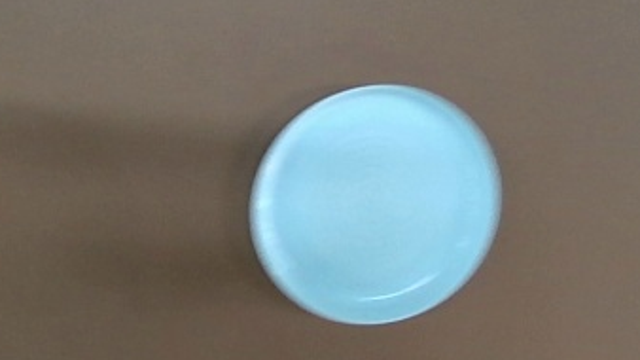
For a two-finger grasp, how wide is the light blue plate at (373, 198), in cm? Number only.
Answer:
18.9
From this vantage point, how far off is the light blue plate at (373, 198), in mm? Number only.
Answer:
563
